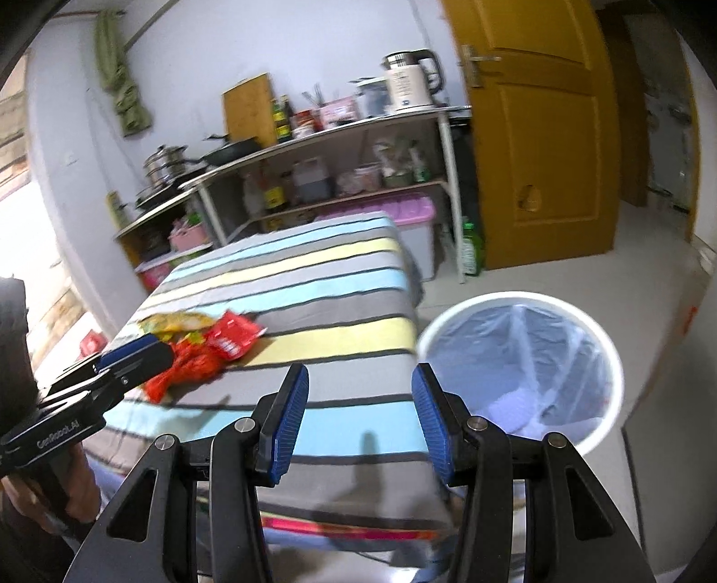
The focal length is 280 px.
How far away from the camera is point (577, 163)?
0.84 meters

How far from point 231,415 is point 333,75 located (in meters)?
1.45

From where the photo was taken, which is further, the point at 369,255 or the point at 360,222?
the point at 360,222

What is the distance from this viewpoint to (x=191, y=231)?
1.08 m

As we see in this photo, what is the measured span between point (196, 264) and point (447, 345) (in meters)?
0.60

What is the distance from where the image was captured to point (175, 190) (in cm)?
102.8

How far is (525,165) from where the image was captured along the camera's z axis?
0.90m

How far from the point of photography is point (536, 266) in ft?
3.65

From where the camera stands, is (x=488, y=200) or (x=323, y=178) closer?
(x=488, y=200)

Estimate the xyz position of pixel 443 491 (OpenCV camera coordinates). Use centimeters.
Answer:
(5.8, 13.3, 14.5)

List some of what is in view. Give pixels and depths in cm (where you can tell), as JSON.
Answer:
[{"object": "green bottle", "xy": [471, 249], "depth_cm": 109.8}, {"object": "pink-lidded box", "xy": [396, 215]}]

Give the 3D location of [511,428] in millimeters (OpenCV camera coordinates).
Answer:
(235, 206, 342)

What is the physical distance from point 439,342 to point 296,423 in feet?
0.86

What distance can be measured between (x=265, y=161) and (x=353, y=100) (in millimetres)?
536

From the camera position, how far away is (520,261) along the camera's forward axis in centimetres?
113.0

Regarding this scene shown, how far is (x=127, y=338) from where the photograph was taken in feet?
1.32

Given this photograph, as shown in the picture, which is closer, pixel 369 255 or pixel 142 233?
pixel 369 255

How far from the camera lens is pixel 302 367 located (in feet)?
0.37
